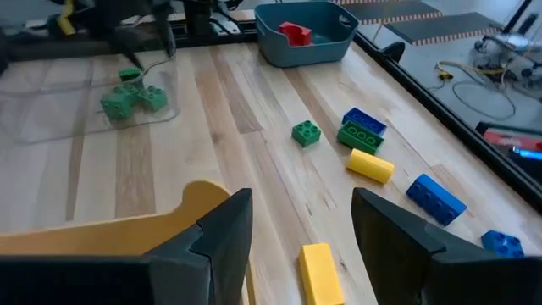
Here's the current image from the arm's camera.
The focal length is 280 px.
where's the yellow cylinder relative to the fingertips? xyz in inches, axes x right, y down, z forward (4.6, -0.2, 10.7)
